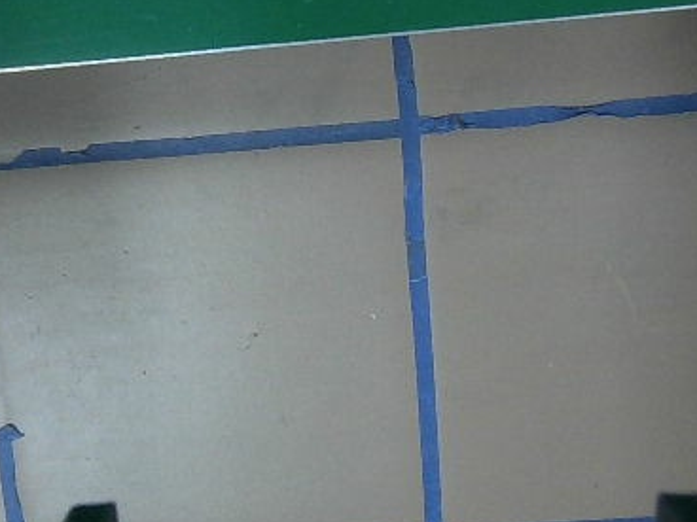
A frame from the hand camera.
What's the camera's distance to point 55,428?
0.514 metres.
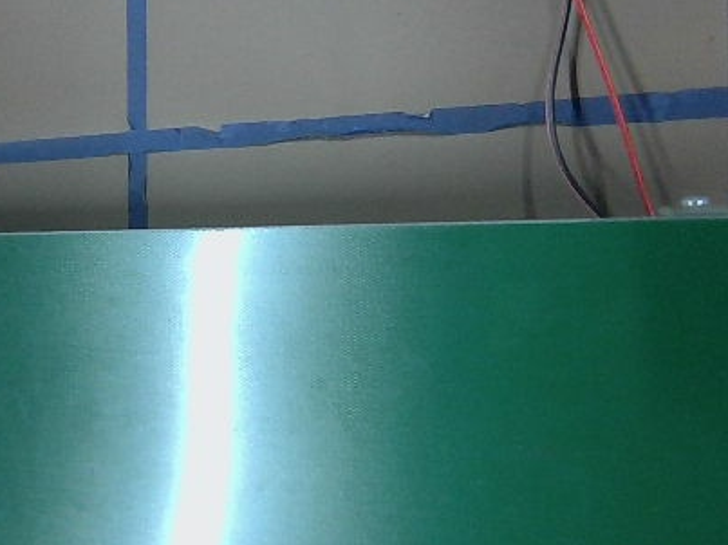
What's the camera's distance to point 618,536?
0.233 metres.
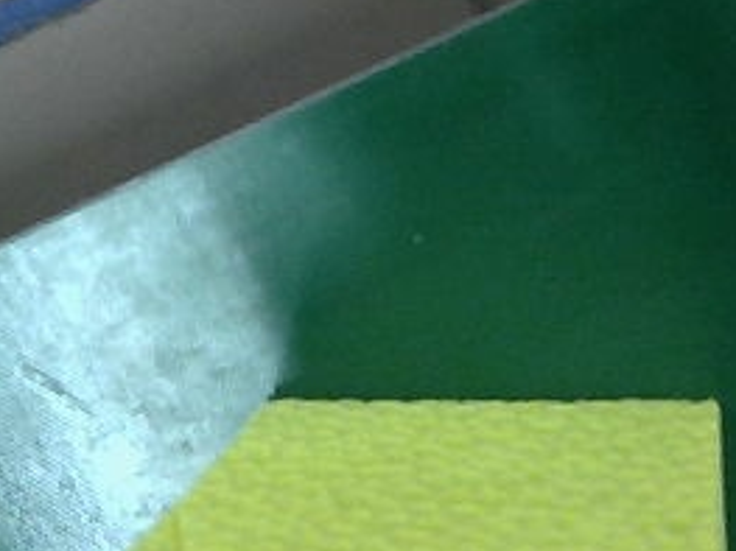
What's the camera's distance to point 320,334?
0.175 metres.
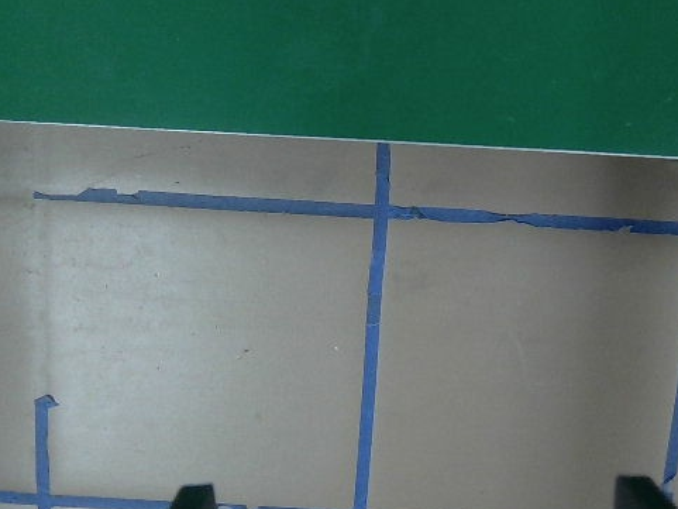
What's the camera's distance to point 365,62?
0.389 metres.
